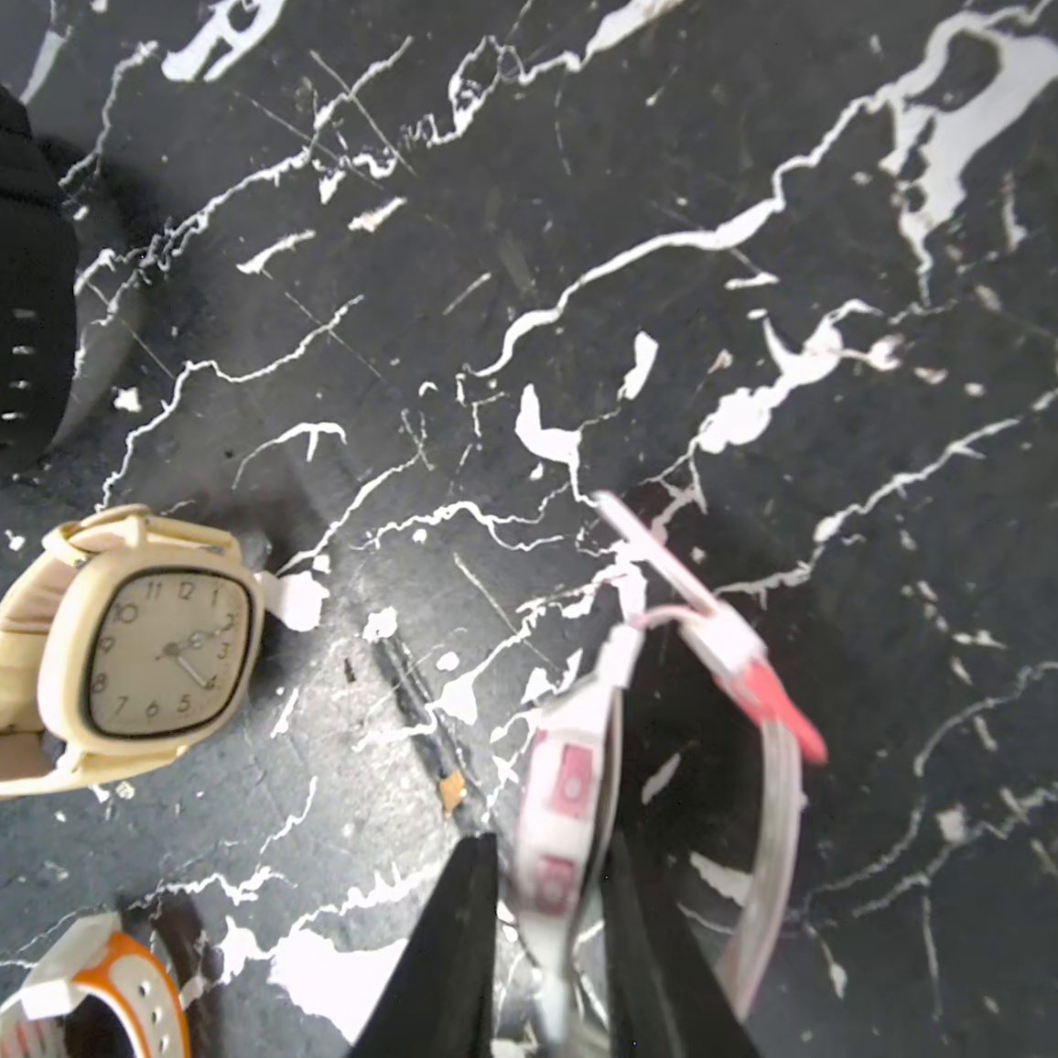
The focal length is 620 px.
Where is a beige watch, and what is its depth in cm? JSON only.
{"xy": [112, 663], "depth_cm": 10.0}
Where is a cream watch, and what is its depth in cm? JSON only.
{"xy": [99, 964], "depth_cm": 12.0}
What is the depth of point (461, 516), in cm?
11.9
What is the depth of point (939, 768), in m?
0.10
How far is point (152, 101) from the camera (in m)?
0.13
